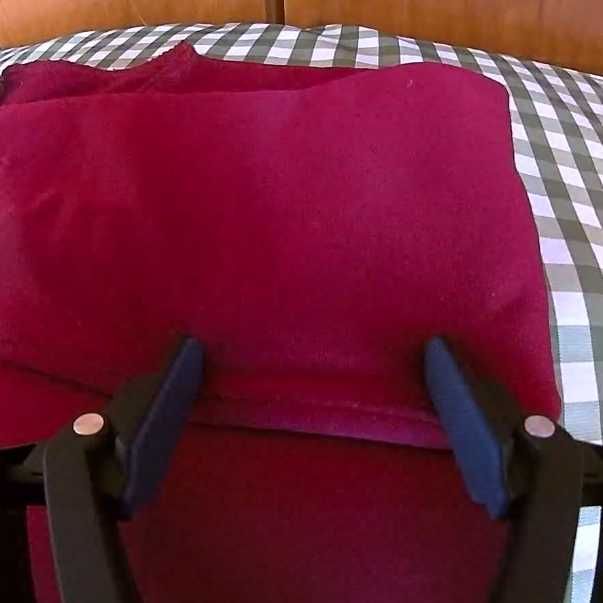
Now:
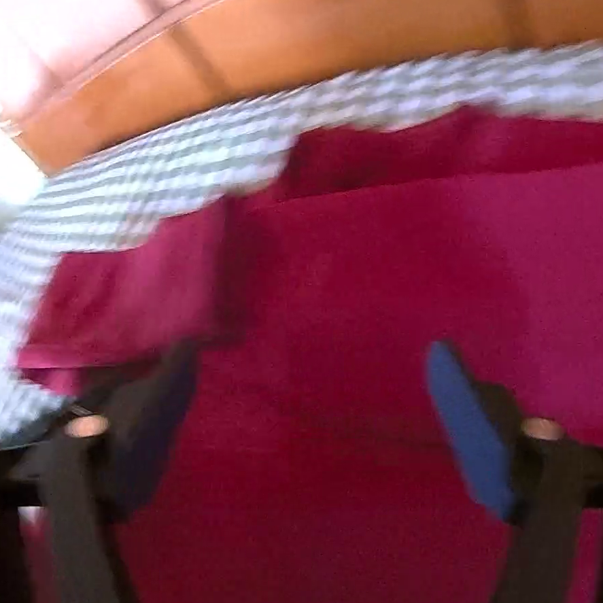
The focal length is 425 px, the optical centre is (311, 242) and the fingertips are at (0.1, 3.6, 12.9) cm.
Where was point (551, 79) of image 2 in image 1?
[279, 41]
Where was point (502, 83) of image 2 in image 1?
[226, 41]
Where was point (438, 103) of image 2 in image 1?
[159, 51]
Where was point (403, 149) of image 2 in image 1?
[106, 81]
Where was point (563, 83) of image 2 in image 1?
[290, 45]
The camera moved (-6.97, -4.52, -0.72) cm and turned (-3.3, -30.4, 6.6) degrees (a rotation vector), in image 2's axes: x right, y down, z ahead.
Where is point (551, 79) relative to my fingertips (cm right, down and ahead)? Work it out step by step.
Match in image 1: (279, 41)
Lens distortion: too large to triangulate
Depth by eye ~ 25.2 cm
Right of the camera ~ 17.2 cm
Down from the camera ~ -11.7 cm
Offset = (right, down, depth) - fingertips = (17.2, -11.7, 25.2) - (0.1, 3.6, 12.9) = (17.1, -15.3, 12.3) cm
Between the fingers? no
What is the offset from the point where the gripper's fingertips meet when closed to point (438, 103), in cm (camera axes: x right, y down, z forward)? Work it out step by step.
Match in image 1: (159, 51)
Lens distortion: too large to triangulate
Depth by eye ~ 29.3 cm
Right of the camera ~ 9.4 cm
Down from the camera ~ -10.3 cm
Offset = (right, down, depth) - fingertips = (9.4, -10.3, 29.3) - (0.1, 3.6, 12.9) = (9.3, -13.9, 16.4) cm
Between the fingers? no
